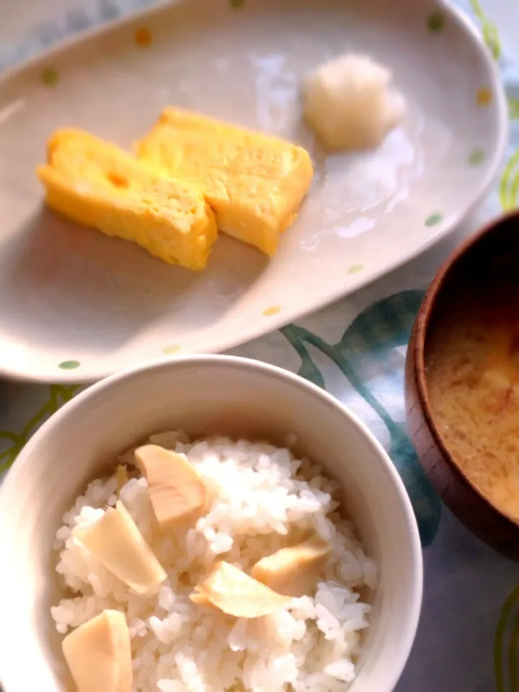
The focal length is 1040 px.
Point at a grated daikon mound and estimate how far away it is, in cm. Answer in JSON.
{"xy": [352, 103], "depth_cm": 33.6}
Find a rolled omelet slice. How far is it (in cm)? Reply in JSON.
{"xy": [127, 199], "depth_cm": 32.1}
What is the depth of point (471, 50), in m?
0.35
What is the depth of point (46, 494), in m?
0.25
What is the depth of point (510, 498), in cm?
26.2
